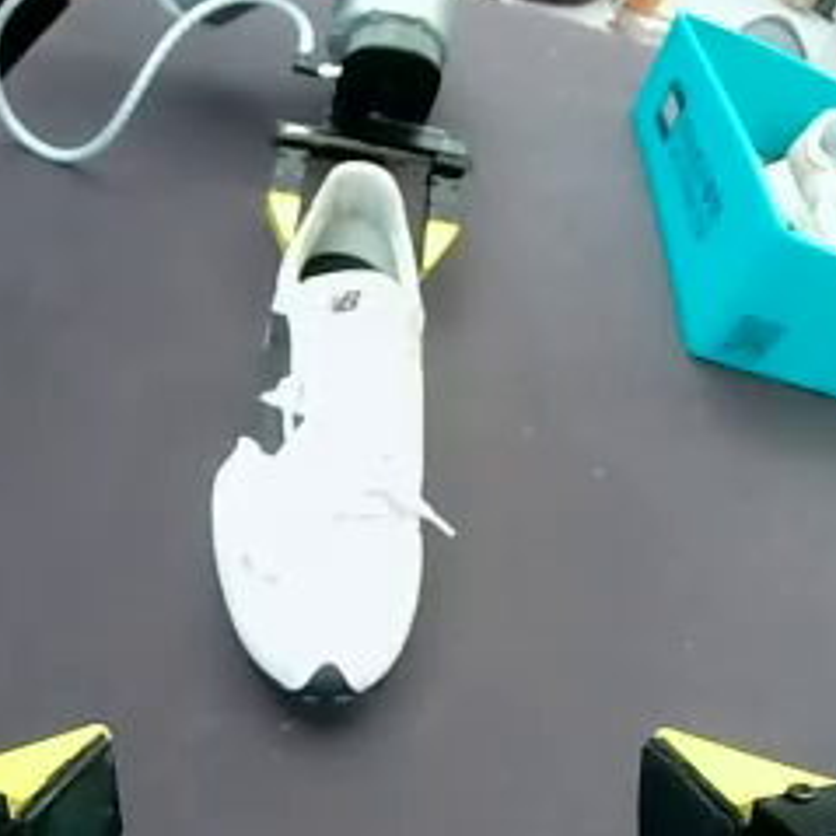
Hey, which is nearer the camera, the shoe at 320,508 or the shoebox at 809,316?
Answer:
The shoe sits closer.
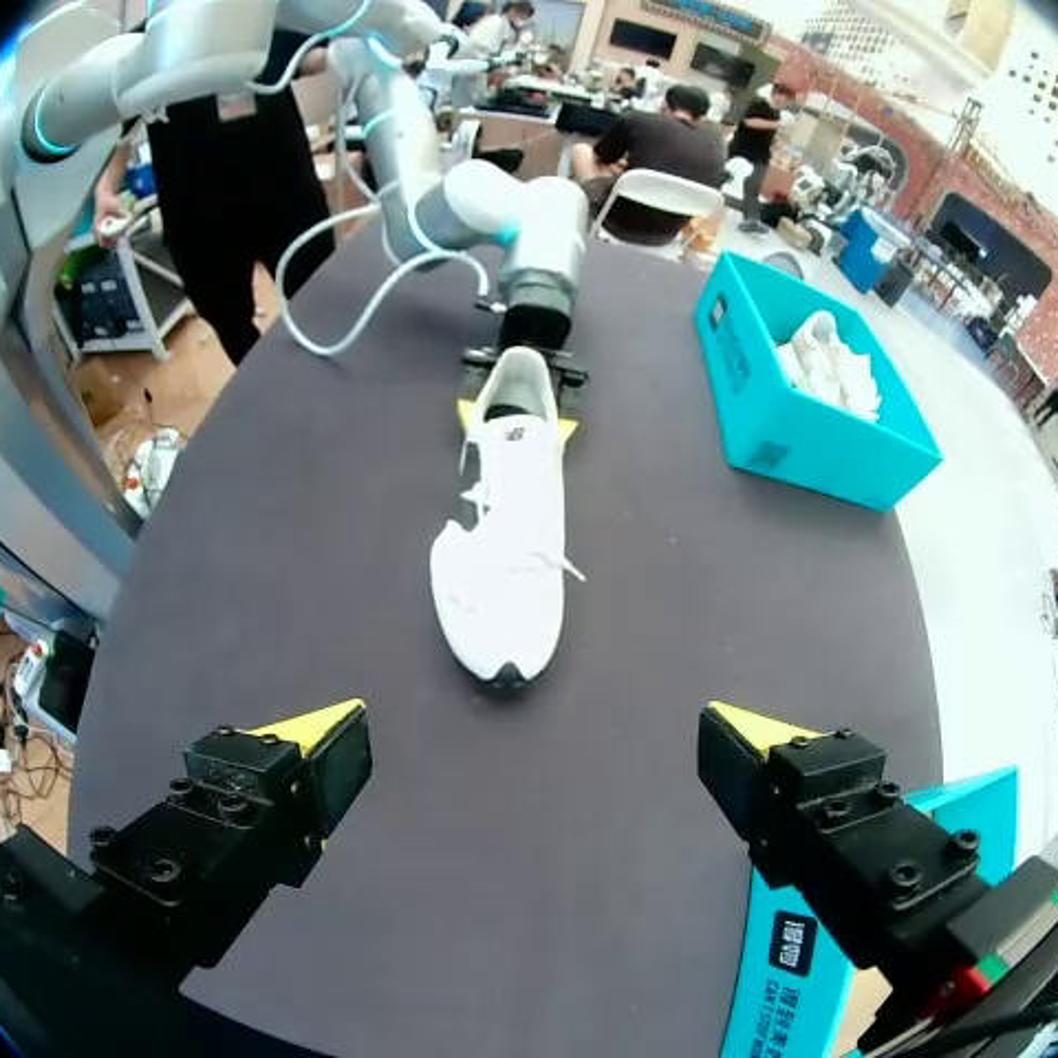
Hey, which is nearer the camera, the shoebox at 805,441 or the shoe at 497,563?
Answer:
The shoe sits closer.
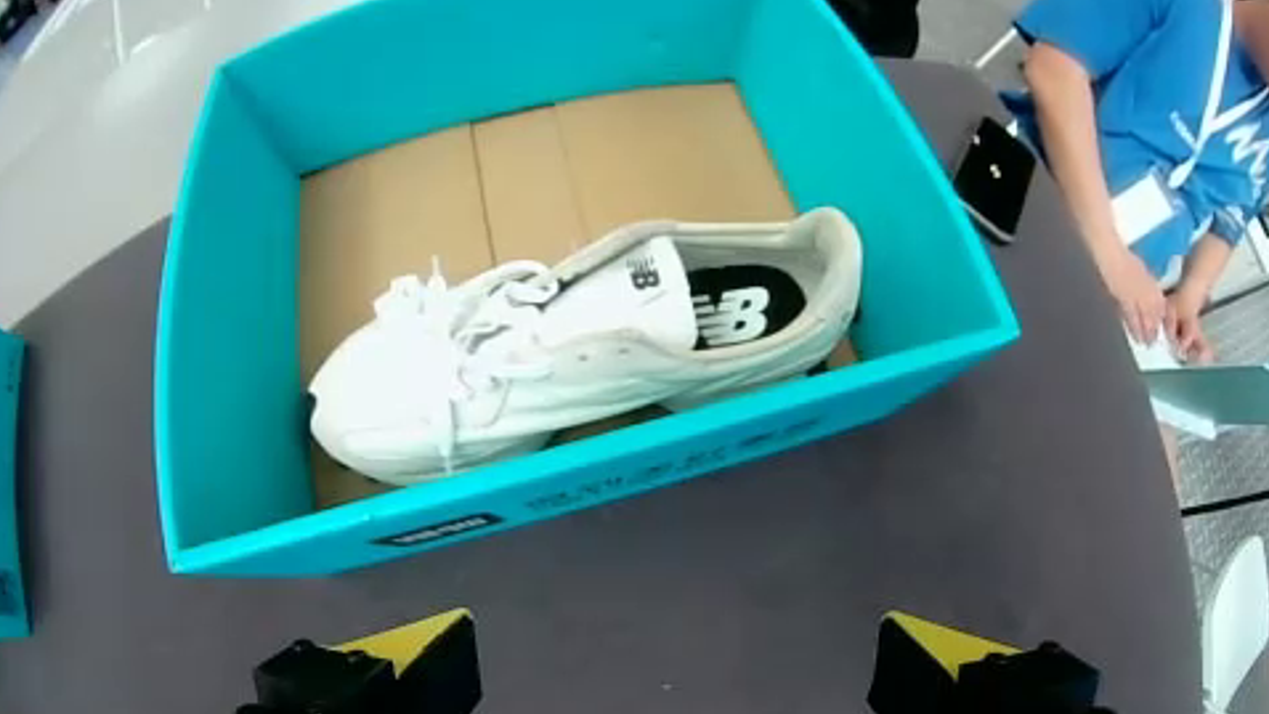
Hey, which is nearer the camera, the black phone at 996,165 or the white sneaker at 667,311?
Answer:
The white sneaker sits closer.
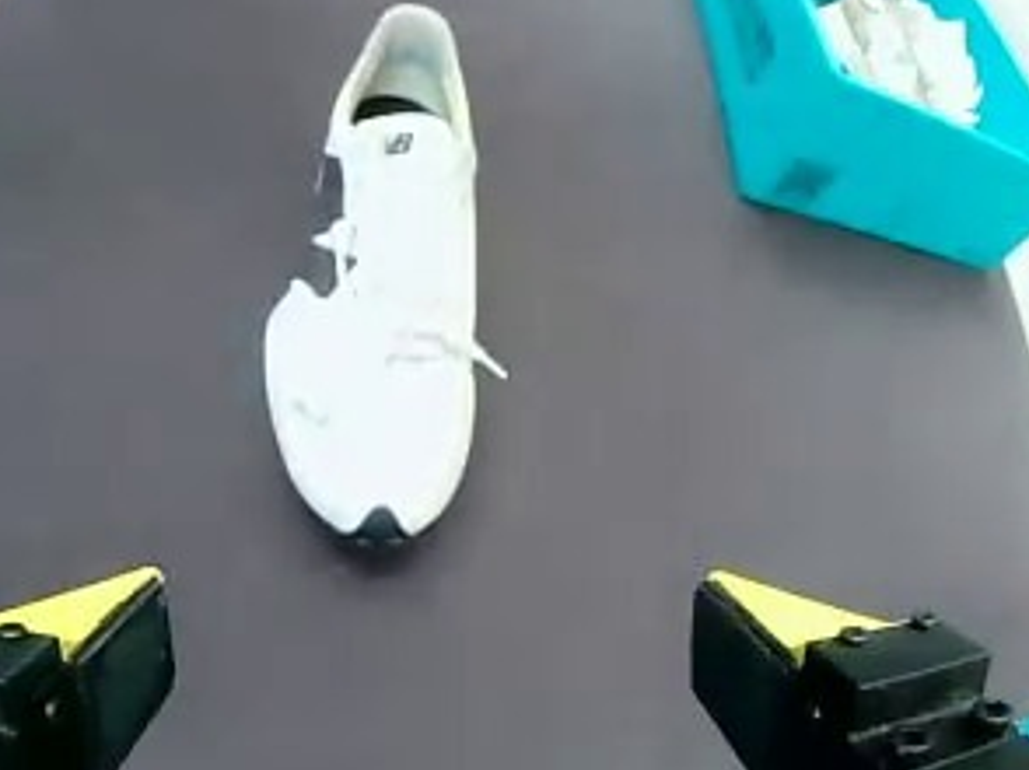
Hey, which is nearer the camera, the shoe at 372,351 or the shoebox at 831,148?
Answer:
The shoe sits closer.
